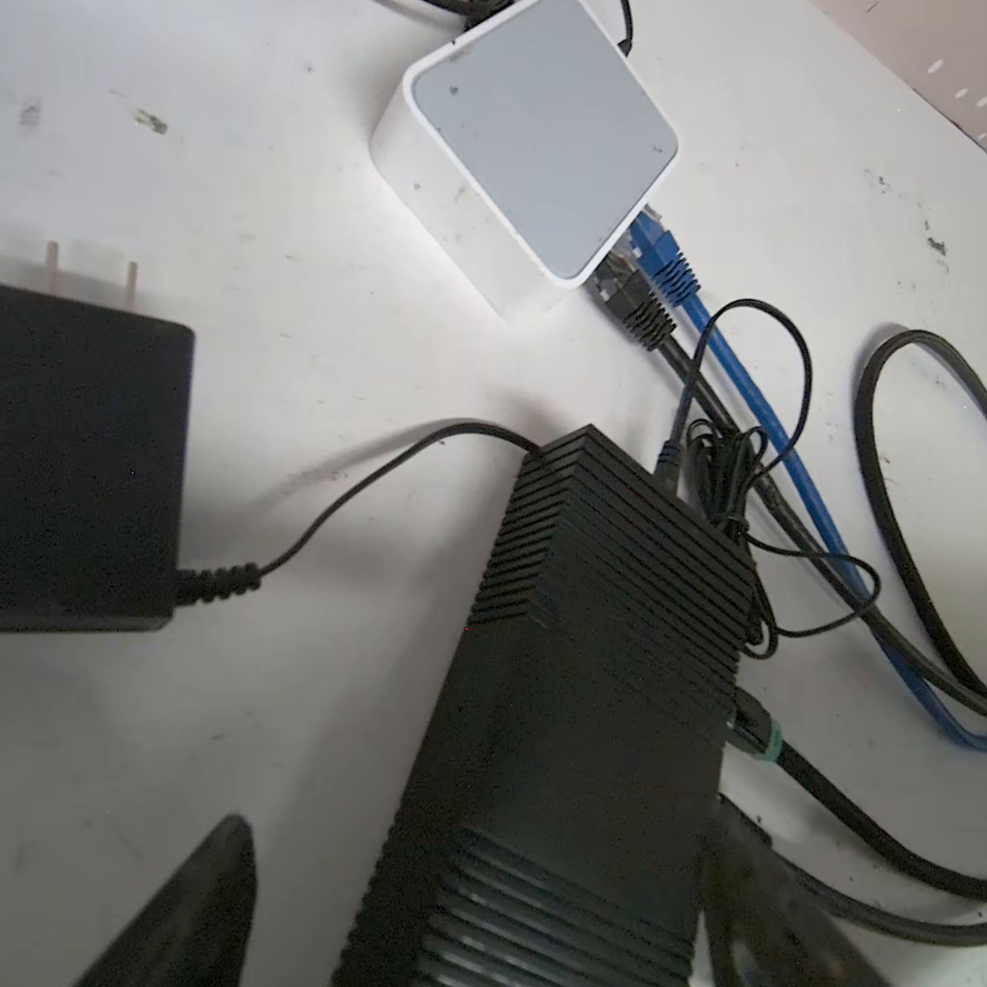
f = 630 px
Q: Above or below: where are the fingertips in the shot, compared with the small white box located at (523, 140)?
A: Below.
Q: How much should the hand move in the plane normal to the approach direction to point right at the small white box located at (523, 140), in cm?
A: Right: 1.7 cm, up: 8.9 cm.
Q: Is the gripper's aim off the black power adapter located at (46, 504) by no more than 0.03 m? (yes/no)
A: No.
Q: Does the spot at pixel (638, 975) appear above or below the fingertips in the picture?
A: Below.
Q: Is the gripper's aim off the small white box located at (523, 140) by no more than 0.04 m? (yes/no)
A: No.
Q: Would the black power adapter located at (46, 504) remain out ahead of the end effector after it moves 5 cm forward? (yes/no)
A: No.
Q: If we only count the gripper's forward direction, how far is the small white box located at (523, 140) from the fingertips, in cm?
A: 13.8 cm.
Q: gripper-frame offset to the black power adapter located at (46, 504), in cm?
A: Left: 6.3 cm, up: 4.3 cm, forward: 2.2 cm.
